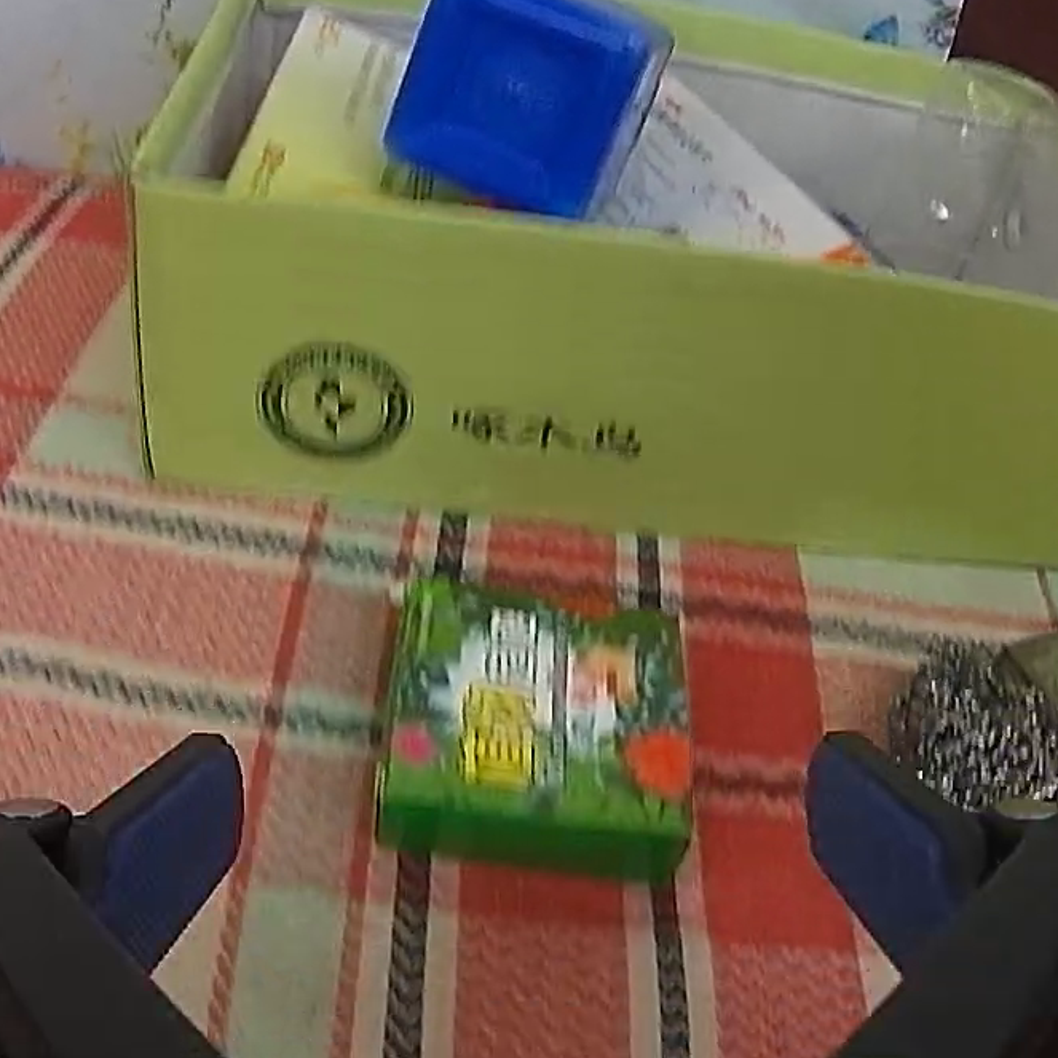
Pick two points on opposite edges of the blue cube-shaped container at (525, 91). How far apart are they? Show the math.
True size ≈ 5.8 cm
Edges: (411, 49), (637, 134)
Apparent size = √((637 − 411)² + (134 − 49)²) = 241 px
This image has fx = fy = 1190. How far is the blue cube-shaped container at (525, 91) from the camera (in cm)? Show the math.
Depth = focal length × true size ÷ apparent size = 1190 × 5.8 ÷ 241 = 28.6 cm
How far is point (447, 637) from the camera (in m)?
0.24
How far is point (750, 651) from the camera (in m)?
0.28
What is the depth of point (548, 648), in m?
0.25
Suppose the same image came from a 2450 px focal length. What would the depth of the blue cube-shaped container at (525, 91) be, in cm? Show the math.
Depth = focal length × true size ÷ apparent size = 2450 × 5.8 ÷ 241 = 59.0 cm
